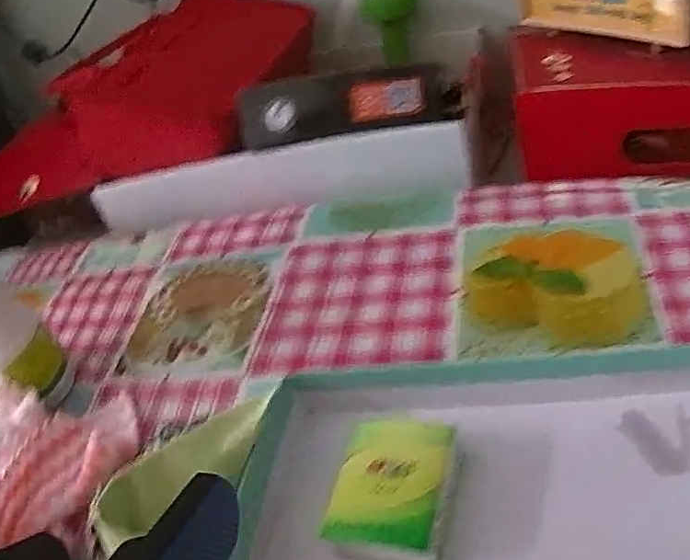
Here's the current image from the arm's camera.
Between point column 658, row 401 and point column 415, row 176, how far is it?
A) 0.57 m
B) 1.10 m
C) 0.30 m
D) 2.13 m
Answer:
C
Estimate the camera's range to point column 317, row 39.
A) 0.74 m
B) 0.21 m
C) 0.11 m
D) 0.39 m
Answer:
A
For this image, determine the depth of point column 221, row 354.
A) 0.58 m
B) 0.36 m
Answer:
B
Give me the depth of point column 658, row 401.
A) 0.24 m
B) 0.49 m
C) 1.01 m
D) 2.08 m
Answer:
A
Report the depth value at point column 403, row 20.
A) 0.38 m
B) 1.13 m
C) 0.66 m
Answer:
C
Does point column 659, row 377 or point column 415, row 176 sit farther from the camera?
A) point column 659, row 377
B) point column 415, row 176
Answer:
B
